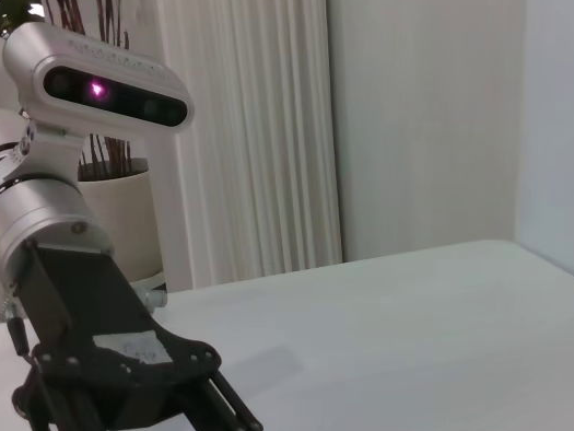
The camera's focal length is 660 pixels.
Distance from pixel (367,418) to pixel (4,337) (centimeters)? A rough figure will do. 35 cm
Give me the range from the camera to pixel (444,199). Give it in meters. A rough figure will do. 1.11 m
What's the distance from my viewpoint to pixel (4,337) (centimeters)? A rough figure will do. 60 cm
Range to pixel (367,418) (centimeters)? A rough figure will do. 43 cm
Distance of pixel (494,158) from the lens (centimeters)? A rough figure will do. 94 cm
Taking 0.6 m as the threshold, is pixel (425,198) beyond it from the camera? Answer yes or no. yes
